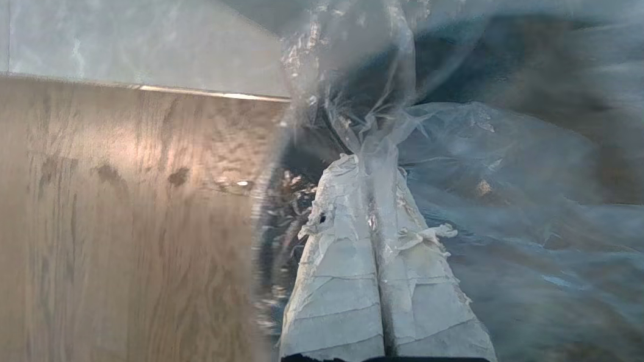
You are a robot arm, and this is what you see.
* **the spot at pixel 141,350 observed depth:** 61.2 cm.
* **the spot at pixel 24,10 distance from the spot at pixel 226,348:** 66.7 cm.
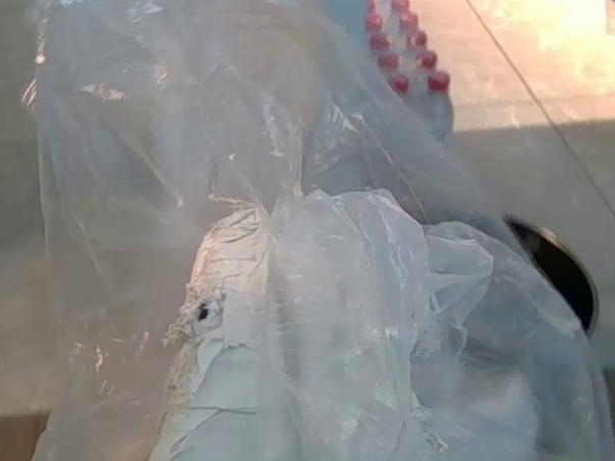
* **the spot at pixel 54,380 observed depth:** 84.9 cm.
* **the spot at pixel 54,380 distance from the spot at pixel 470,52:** 112.4 cm.
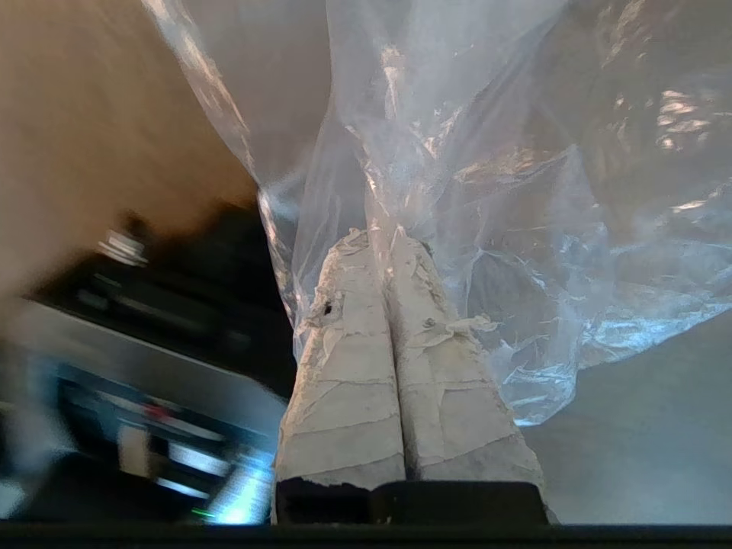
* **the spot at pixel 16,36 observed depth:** 55.1 cm.
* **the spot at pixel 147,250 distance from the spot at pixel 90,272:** 6.9 cm.
